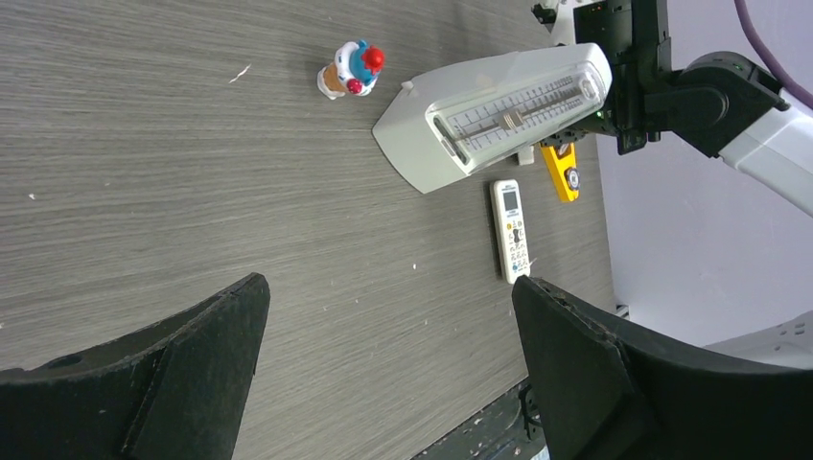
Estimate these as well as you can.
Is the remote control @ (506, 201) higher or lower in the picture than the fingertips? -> higher
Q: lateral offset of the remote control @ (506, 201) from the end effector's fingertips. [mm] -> right: 131 millimetres
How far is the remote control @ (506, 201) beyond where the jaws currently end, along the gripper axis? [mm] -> 282 millimetres
